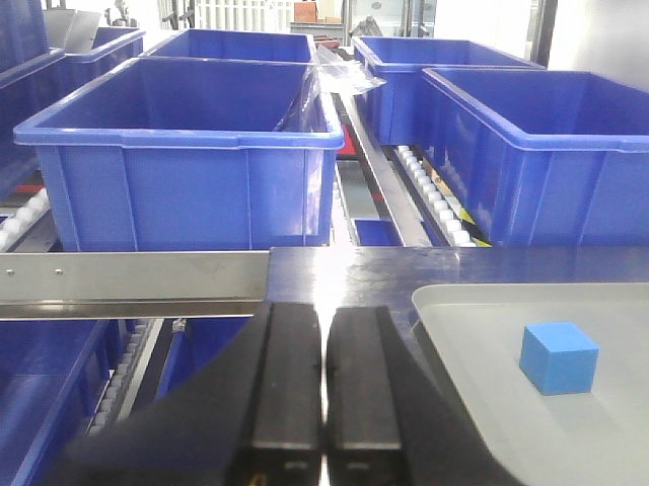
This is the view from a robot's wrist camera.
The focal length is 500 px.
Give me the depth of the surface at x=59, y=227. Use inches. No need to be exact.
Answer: 23 inches
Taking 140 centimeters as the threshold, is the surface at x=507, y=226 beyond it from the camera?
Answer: no
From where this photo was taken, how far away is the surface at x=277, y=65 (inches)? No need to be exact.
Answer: 38 inches
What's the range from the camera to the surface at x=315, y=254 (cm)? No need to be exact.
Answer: 57 centimeters
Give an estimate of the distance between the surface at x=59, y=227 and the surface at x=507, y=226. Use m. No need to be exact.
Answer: 0.54 meters
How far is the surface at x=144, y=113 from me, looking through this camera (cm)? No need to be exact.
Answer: 95 centimeters
